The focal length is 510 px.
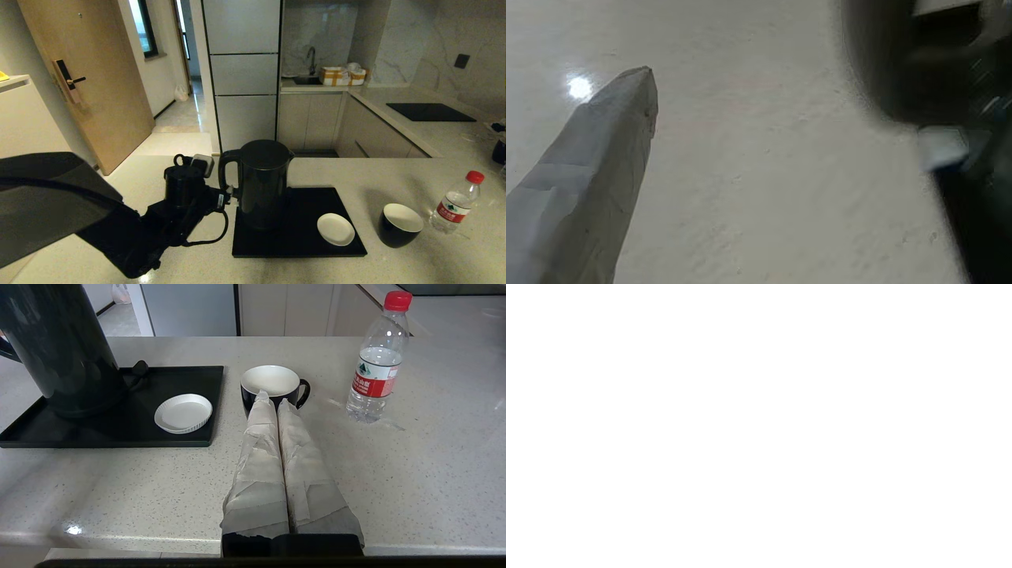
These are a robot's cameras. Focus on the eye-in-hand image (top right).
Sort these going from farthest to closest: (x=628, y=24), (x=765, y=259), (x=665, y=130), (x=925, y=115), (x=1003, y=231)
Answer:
1. (x=628, y=24)
2. (x=665, y=130)
3. (x=765, y=259)
4. (x=1003, y=231)
5. (x=925, y=115)

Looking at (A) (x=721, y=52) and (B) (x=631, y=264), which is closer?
(B) (x=631, y=264)

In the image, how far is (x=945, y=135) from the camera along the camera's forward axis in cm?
23.3

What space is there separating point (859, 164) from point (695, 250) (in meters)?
0.104

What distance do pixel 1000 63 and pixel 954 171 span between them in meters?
0.109

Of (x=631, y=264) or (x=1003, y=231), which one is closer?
(x=1003, y=231)

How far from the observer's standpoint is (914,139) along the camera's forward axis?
29.0 centimetres

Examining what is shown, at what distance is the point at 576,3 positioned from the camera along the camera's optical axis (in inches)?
15.62

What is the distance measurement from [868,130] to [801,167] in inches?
1.78

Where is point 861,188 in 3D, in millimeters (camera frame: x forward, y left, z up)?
(285, -58, -25)

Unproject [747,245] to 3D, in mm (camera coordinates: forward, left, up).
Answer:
(285, 6, -56)

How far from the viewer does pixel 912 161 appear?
28.5 centimetres

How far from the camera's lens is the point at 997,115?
0.580 ft

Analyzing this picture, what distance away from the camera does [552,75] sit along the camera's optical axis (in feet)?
1.209

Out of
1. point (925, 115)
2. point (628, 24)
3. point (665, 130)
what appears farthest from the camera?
point (628, 24)

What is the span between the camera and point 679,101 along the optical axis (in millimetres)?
337

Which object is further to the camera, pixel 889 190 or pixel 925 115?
pixel 889 190

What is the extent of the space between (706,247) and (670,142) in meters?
0.072

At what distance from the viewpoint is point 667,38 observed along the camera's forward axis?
14.25 inches

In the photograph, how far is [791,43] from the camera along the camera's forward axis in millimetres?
338

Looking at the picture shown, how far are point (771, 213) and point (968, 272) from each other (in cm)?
10.7

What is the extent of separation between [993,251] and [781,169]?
0.121 m

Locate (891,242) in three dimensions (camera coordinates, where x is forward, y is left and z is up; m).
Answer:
(0.269, -0.070, -0.053)
